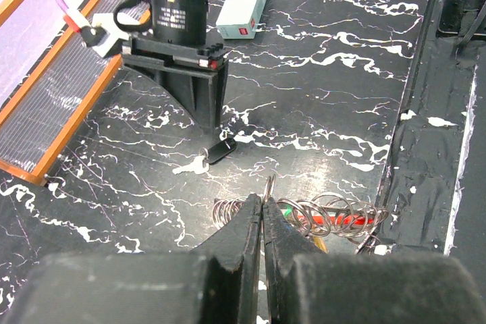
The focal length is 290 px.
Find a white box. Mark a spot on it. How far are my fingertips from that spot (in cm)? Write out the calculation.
Where the fingertips would meet: at (261, 199), depth ≈ 14.9 cm
White box: at (240, 13), depth ≈ 45.4 cm
Forward = object depth - fingertip depth = 45.4 - 14.9 = 30.5 cm
Right of the fingertips ≈ -3.7 cm
Down from the fingertips ≈ -25.4 cm
Straight-line distance = √(forward² + right² + down²) = √(30.5² + (-3.7)² + (-25.4)²) = 39.9 cm
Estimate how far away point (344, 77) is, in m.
0.392
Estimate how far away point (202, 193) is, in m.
0.372
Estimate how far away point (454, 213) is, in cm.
29.0
